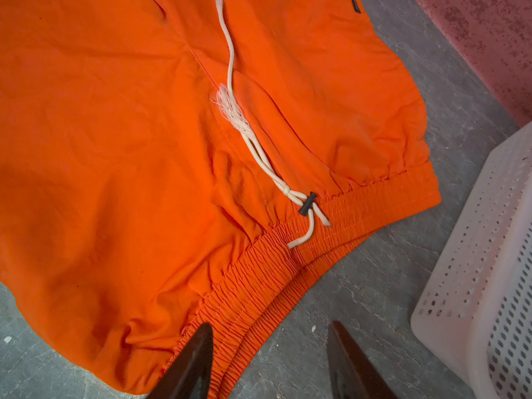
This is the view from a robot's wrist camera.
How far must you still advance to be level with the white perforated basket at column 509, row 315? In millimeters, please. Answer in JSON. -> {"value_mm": 131}
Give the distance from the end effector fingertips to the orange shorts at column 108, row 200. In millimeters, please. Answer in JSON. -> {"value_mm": 197}
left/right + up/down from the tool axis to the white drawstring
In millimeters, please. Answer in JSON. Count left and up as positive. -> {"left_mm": 35, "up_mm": 60}
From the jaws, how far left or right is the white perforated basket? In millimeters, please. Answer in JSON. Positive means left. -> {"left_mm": -295}
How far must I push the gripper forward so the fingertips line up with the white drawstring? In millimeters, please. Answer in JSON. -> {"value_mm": 197}
